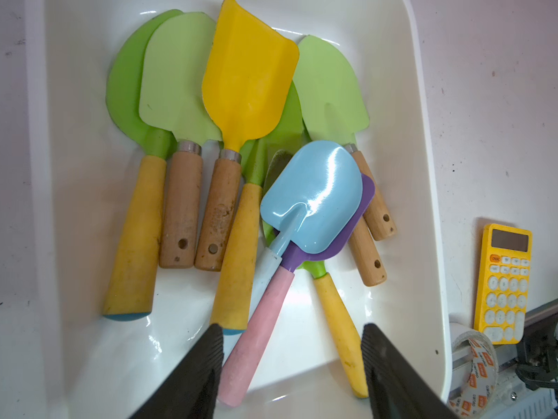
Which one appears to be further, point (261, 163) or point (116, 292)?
point (261, 163)

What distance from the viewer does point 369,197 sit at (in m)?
0.19

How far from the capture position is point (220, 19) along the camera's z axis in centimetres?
17.4

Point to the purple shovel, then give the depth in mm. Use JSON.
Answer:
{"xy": [265, 322], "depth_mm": 185}

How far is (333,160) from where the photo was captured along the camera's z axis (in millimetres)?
184

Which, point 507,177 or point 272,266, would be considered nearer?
point 272,266

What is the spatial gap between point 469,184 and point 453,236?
7.0cm

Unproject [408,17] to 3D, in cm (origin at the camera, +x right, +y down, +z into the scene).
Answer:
(10.6, -14.6, 18.2)

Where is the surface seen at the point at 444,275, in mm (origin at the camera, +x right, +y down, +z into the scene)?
(130, 49, 178)

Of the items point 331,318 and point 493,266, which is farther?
point 493,266

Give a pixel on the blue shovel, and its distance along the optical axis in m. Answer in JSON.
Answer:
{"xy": [312, 196], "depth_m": 0.185}

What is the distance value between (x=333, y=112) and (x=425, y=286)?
16.7 cm

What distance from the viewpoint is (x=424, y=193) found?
0.602 feet

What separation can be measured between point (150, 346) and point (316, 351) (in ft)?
0.46

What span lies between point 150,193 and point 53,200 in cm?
5.4

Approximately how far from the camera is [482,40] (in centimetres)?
30.6

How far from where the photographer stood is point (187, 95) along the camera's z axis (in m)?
0.18

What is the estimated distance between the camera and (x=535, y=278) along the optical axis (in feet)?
1.03

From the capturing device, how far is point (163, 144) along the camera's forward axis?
18.0cm
